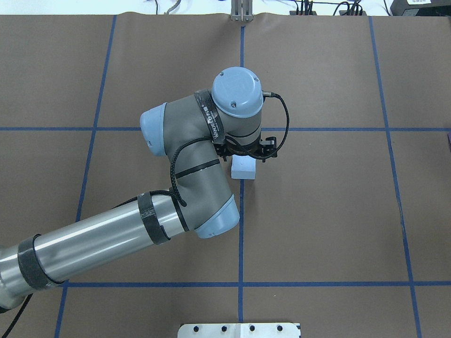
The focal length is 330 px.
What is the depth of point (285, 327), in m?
0.71
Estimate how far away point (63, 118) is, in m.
0.90
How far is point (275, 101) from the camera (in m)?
0.93
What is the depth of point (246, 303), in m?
0.74
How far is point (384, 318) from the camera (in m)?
0.74
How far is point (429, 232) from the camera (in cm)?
80.2
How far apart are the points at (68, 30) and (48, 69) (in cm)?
15.3
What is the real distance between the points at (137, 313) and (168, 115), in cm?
48.6
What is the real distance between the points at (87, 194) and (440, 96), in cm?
100.0
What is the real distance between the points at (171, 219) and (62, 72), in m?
0.73
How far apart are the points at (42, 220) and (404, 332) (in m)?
0.88
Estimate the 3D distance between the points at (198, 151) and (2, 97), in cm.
77.3
